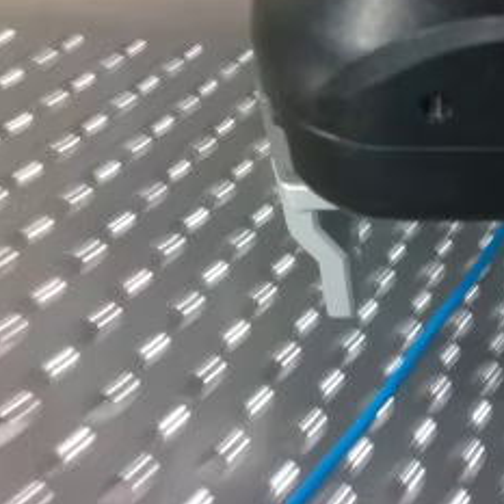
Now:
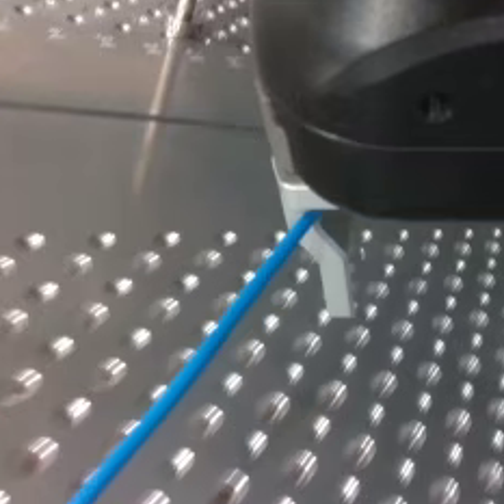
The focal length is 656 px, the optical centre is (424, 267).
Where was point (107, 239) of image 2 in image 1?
hidden
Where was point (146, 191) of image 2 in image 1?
hidden
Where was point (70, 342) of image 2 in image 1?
hidden
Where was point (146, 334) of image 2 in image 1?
hidden
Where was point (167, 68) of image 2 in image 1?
out of view
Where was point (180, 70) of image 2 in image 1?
out of view
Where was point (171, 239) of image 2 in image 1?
hidden
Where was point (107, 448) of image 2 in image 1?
hidden
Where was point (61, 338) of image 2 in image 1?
hidden
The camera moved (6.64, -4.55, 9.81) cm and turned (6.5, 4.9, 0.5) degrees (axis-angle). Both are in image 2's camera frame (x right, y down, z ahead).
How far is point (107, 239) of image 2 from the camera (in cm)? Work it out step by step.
Same point in image 1: hidden, so can't triangulate
Depth by eye ≈ 20.7 cm
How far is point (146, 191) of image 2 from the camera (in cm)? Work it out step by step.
Same point in image 1: hidden, so can't triangulate
Depth by eye ≈ 23.1 cm
